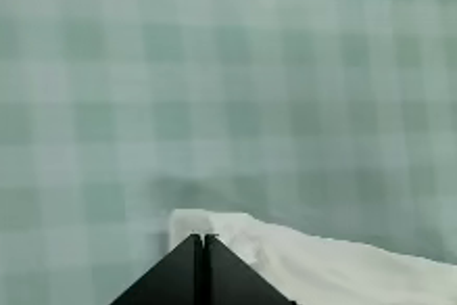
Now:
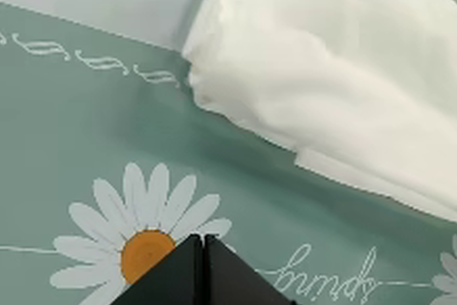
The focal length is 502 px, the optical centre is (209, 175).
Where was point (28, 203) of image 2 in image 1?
out of view
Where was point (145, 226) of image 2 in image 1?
out of view
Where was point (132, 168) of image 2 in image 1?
out of view
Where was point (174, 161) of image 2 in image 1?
out of view
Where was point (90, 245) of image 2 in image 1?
out of view
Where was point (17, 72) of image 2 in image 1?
out of view
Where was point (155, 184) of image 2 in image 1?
out of view
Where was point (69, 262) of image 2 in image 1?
out of view
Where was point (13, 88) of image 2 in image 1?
out of view
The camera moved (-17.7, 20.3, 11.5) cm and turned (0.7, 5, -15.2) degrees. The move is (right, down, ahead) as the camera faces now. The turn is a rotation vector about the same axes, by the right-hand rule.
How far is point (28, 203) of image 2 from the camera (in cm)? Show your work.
Same point in image 1: out of view, so can't triangulate
Depth ~ 28.1 cm
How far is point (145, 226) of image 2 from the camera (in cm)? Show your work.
Same point in image 1: out of view, so can't triangulate
Depth ~ 31.2 cm
